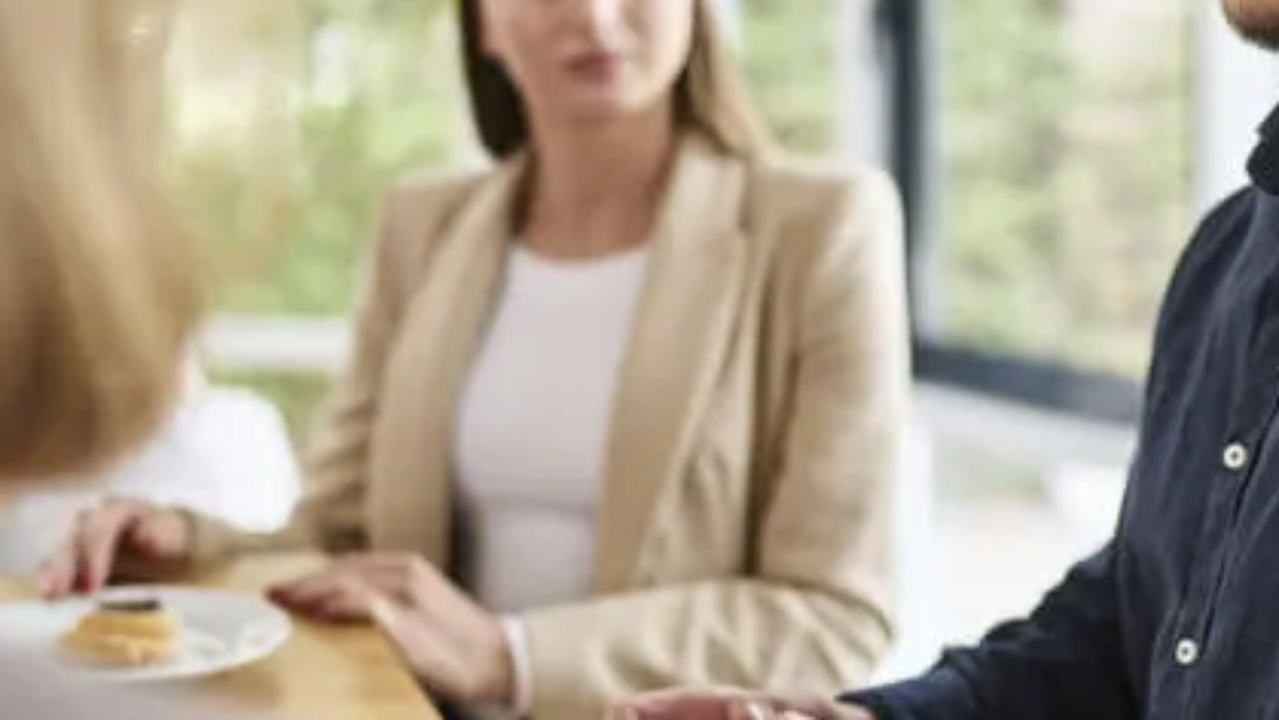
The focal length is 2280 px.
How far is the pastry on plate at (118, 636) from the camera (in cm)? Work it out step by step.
Opposite edges: (59, 641), (178, 636)
Actual size ≈ 9.1 cm
Apparent size = √((178 − 59)² + (641 − 636)²) = 119 px
Depth = focal length × actual size ÷ apparent size = 2280 × 9.1 ÷ 119 = 174.4 cm
